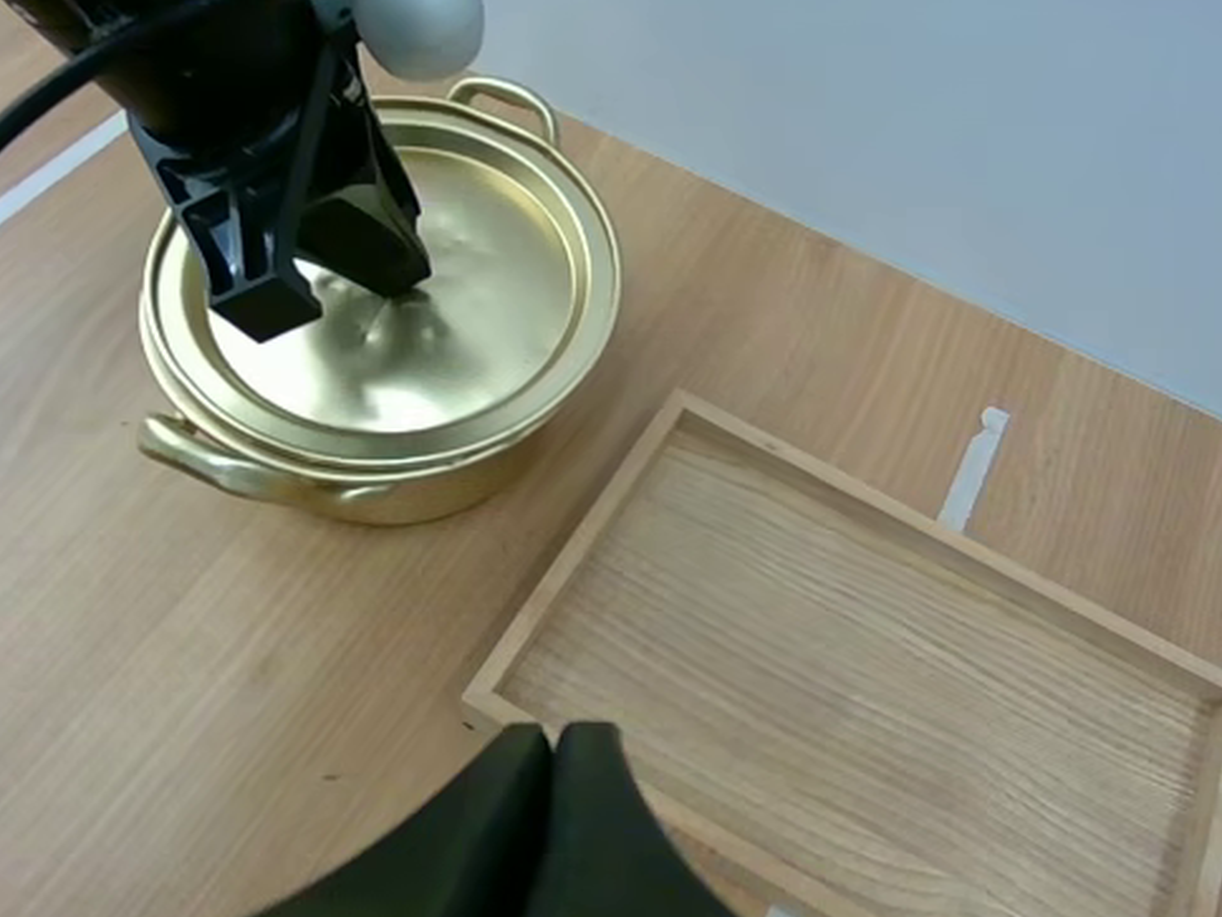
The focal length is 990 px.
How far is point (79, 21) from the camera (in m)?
0.20
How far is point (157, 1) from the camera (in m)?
0.21
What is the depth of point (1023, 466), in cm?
44.5
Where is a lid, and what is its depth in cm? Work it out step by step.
Location: (448, 375)
Endpoints: (188, 411), (589, 192)
Size in the image = √((589 - 188)² + (411 - 192)²) = 457 px
True size ≈ 17.1 cm
Distance = focal length × true size / size in the image = 990 × 17.1 / 457 = 37.0 cm
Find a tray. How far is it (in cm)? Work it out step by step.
Location: (935, 754)
Endpoints: (570, 541), (1213, 912)
Size in the image = √((1213 - 570)² + (912 - 541)²) = 742 px
True size ≈ 26.0 cm
Distance = focal length × true size / size in the image = 990 × 26.0 / 742 = 34.7 cm
